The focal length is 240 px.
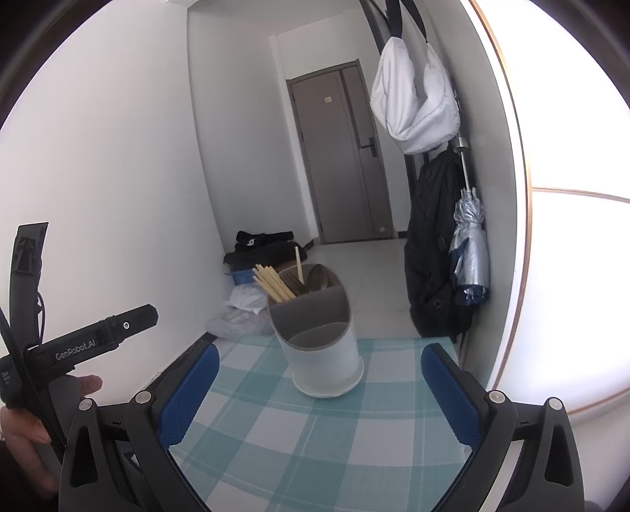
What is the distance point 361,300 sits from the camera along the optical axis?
1409mm

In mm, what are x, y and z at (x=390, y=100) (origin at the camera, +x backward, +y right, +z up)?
(-401, 143, 363)

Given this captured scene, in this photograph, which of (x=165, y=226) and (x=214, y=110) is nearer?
(x=165, y=226)

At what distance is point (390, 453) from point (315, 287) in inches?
9.85

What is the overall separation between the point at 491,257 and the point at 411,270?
19.0 cm

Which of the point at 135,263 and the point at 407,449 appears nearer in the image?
the point at 407,449

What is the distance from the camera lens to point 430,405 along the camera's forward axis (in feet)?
0.861

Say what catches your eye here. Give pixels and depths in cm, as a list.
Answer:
- chopsticks (274, 281): 33.8 cm
- holder (321, 347): 28.4 cm

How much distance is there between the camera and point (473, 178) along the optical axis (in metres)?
0.392

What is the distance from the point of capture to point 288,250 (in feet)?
5.113

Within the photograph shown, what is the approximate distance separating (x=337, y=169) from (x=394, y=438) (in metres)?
2.487

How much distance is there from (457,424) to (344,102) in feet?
8.686

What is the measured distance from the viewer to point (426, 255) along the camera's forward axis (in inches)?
18.68

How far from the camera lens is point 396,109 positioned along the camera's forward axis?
1.320 ft

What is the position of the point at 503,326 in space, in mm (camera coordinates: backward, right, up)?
(-305, 292, -85)

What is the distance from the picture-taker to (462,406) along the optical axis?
65 millimetres

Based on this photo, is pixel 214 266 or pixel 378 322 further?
pixel 214 266

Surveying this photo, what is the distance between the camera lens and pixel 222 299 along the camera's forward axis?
4.492 feet
